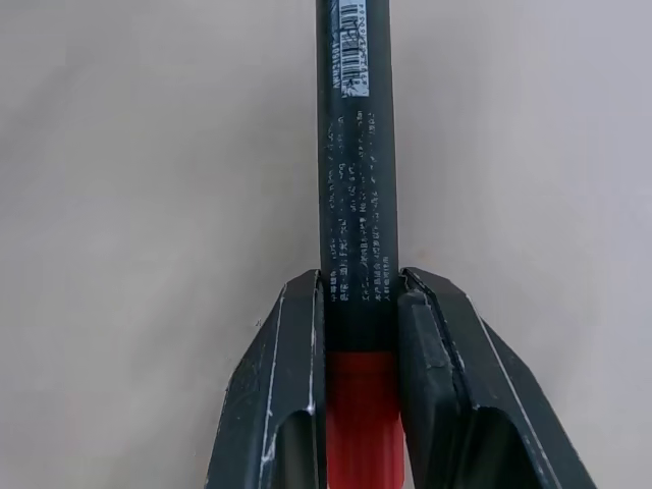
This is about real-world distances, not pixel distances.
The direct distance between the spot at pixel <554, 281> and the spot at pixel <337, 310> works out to three inches.
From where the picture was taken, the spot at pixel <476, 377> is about two inches away.
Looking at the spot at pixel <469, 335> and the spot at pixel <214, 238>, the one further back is the spot at pixel <214, 238>.
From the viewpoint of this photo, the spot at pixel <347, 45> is three inches away.
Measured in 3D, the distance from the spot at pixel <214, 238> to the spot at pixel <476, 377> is three inches.
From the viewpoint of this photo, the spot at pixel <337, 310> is three inches away.
